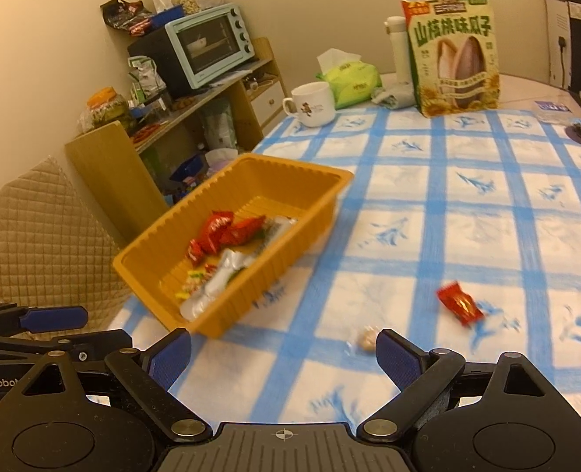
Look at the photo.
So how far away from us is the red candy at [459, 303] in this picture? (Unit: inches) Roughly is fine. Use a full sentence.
From the look of it, the red candy at [459, 303] is 10 inches from the camera.
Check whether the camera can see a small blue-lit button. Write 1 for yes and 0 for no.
0
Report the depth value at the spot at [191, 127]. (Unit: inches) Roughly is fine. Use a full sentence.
The spot at [191, 127] lies at roughly 57 inches from the camera.
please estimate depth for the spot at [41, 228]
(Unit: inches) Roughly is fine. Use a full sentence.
Along the camera's viewing axis, the spot at [41, 228] is 30 inches out.
